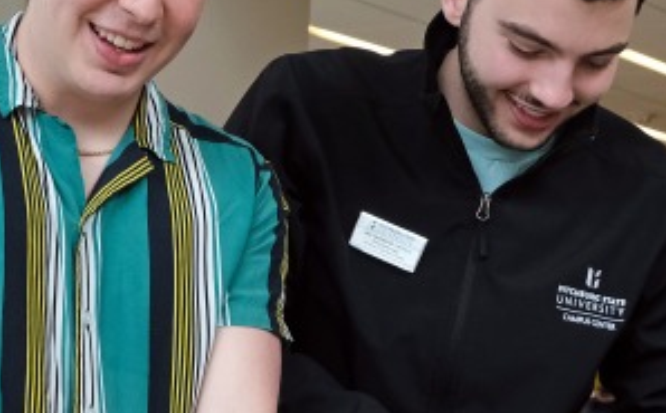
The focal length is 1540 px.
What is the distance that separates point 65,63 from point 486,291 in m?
0.66

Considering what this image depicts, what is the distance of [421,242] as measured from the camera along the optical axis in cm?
179

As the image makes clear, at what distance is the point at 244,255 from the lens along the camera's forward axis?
1.45 meters

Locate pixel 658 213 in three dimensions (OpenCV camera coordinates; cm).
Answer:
(38, 1, 187)

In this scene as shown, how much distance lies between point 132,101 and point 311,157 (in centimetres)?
46

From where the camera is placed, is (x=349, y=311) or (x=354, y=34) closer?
(x=349, y=311)

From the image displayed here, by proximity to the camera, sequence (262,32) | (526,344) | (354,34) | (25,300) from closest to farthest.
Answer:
(25,300)
(526,344)
(262,32)
(354,34)

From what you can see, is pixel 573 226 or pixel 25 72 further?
pixel 573 226

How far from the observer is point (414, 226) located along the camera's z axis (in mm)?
1801

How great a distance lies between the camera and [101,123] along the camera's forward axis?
54.4 inches

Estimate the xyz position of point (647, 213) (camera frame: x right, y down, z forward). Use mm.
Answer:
(370, 7, 1866)

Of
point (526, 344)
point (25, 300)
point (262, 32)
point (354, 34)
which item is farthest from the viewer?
point (354, 34)

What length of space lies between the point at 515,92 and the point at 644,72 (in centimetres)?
931

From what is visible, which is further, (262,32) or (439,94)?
(262,32)

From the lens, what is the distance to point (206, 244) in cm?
140

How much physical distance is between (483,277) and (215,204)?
1.51ft

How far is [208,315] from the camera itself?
4.54 feet

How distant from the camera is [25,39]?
136 cm

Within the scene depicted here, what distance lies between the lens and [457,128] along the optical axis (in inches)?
71.9

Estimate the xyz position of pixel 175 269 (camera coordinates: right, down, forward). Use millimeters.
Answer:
(-140, 56, 1364)

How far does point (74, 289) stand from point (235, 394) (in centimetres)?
19

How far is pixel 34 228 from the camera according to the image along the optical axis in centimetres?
128

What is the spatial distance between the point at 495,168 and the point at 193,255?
0.56m
